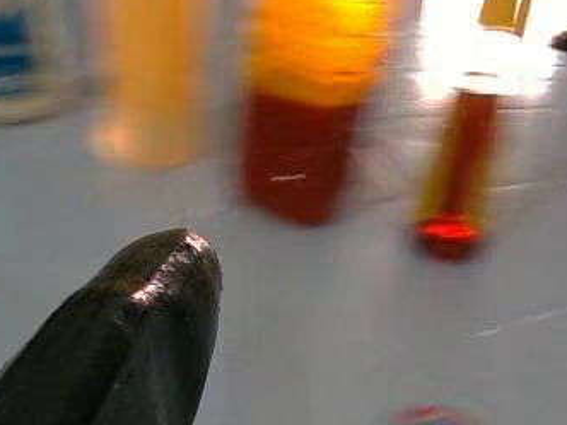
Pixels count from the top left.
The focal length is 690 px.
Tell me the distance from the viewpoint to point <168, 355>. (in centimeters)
8.0
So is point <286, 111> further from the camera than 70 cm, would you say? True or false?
false
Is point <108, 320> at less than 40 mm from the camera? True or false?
false
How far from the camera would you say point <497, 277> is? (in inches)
12.5
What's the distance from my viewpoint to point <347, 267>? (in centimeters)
31.3
